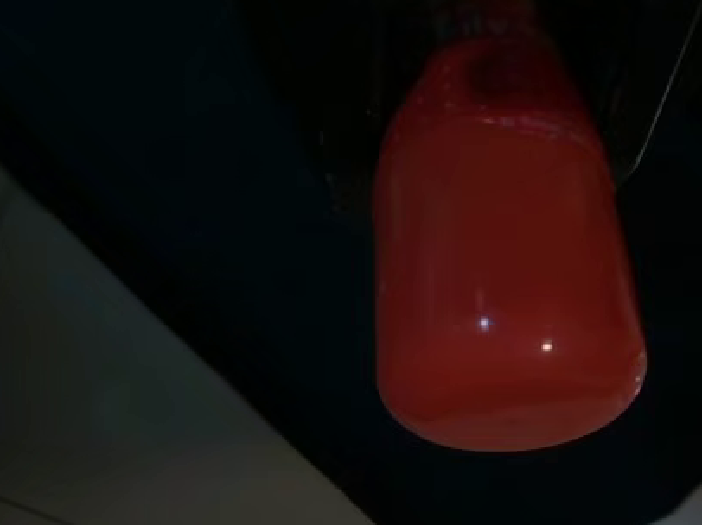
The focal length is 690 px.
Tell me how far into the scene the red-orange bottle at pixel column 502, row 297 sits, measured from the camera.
61 millimeters
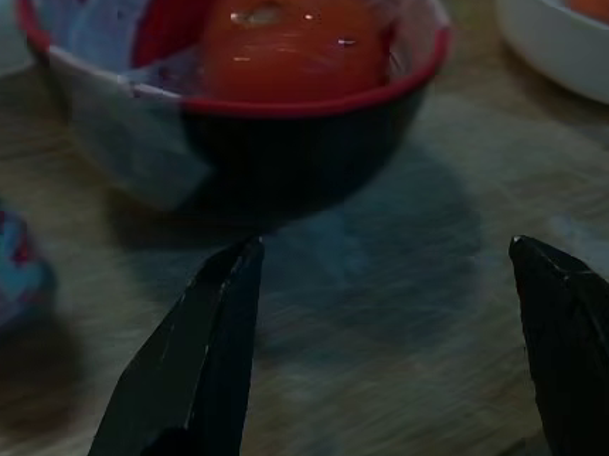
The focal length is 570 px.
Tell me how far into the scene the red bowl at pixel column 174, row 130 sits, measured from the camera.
137 millimeters
